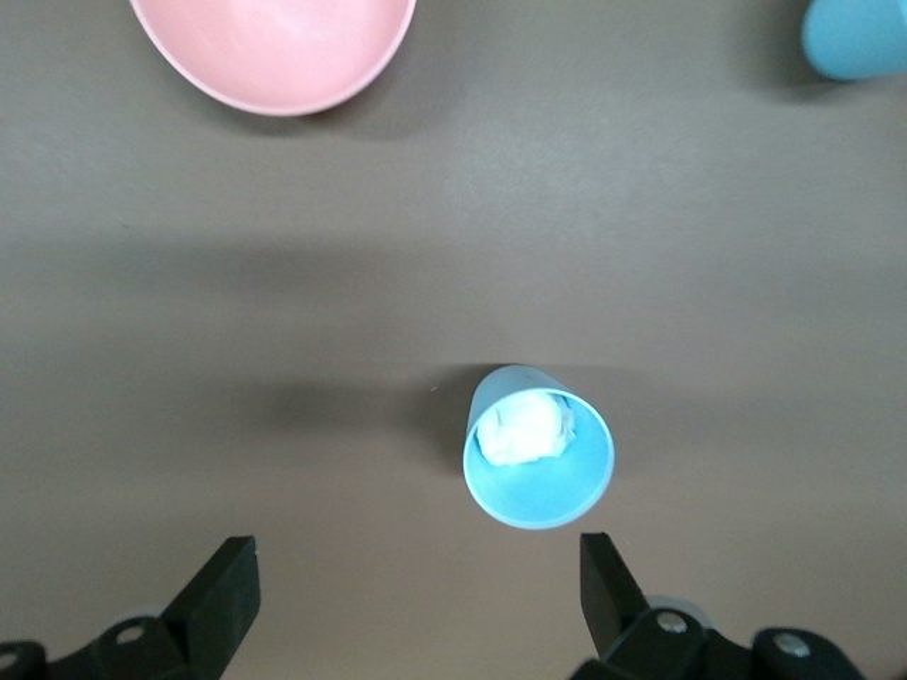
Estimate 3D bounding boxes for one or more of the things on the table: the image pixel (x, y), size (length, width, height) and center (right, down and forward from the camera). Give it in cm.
1. light blue cup: [546, 493]; [7.4, 7.4, 7.3]; [4.4, 5.6, 31.8] cm

